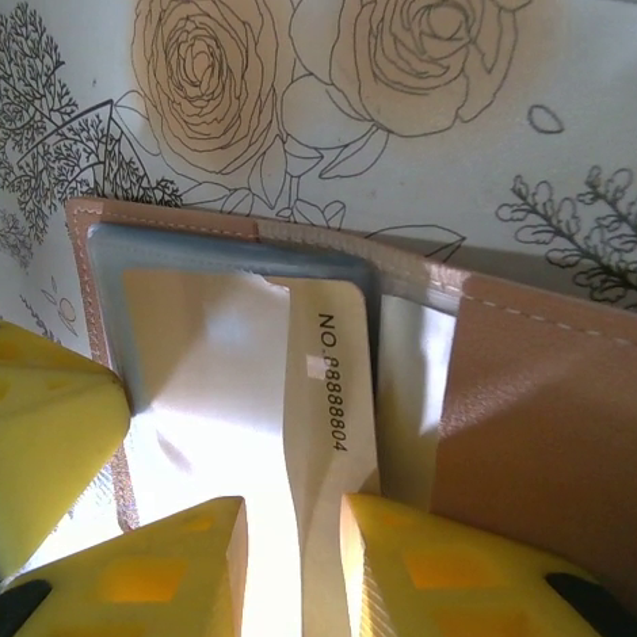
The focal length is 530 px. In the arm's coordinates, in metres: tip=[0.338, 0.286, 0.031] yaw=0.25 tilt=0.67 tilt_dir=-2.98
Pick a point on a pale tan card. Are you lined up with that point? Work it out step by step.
Pale tan card: at (327, 386)
Where the gripper would land if lowered straight down: (314, 502)
Gap right in the image ≈ 0.001 m
Gap up in the image ≈ 0.024 m
Image right, in the arm's axes = (cos(yaw), sin(yaw)) = (cos(0.25), sin(0.25)) = (0.969, 0.247)
Image up, in the arm's axes = (-sin(yaw), cos(yaw)) = (-0.247, 0.969)
Move = gap right × image right + gap up × image up = 0.001 × (0.969, 0.247) + 0.024 × (-0.247, 0.969) = (-0.005, 0.024) m
Target = tip + move = (0.338, 0.286) + (-0.005, 0.024) = (0.333, 0.310) m
Length of the move = √((-0.005)² + 0.024²) = 0.025 m
Lined up (within 0.02 m)? 0.025 ≥ 0.02, so no
